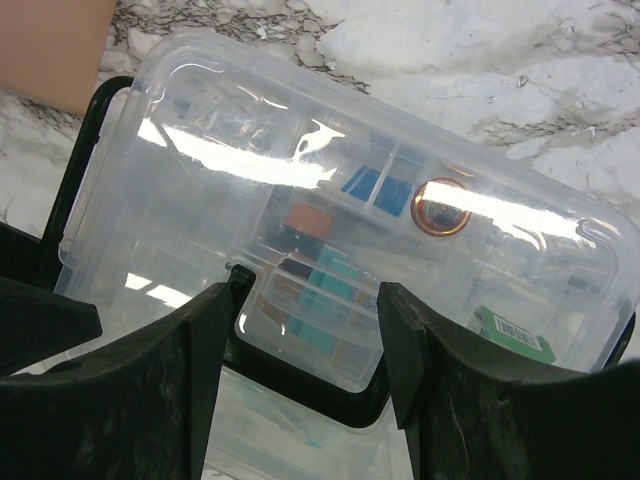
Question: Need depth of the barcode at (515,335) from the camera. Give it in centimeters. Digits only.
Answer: 15.6

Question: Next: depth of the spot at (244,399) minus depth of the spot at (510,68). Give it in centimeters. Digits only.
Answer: -9.8

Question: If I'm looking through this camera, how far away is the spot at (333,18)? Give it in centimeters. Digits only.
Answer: 27.3

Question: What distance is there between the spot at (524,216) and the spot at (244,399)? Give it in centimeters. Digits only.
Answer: 13.6

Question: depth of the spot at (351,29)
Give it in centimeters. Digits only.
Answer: 27.3

